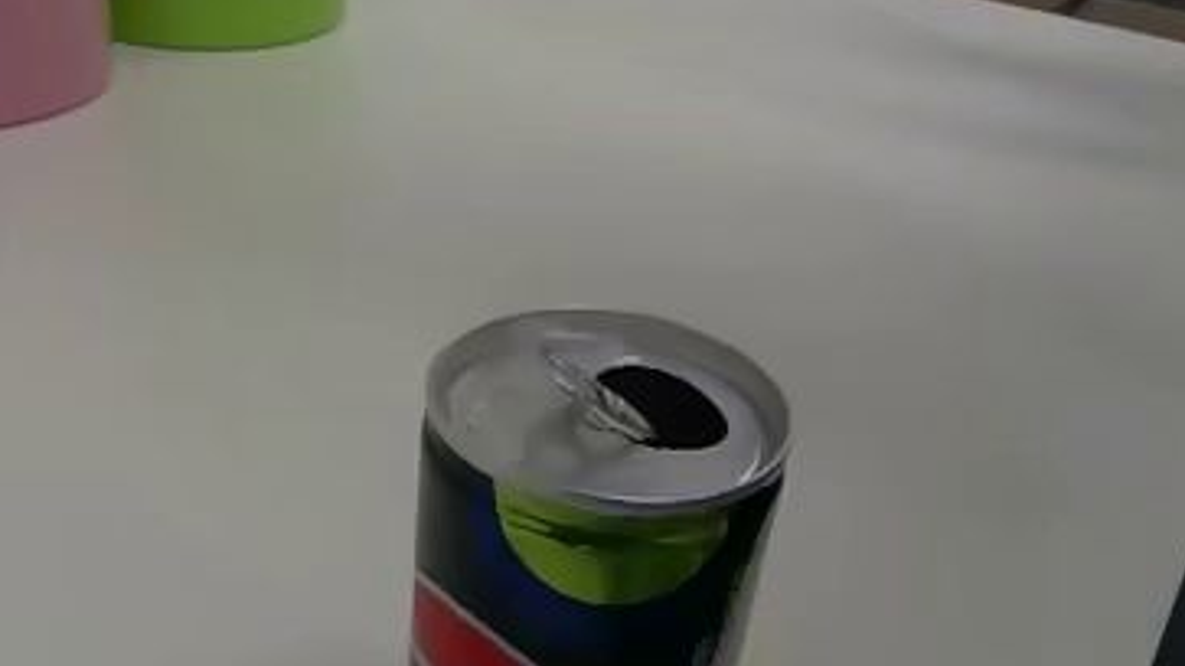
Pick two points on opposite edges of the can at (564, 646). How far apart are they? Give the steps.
True size ~ 4.9 cm
Endpoints: (412, 630), (736, 664)
Apparent size = sqrt((736 - 412)**2 + (664 - 630)**2) = 326 px
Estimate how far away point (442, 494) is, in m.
0.179
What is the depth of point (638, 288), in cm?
44.3
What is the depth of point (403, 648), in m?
0.284
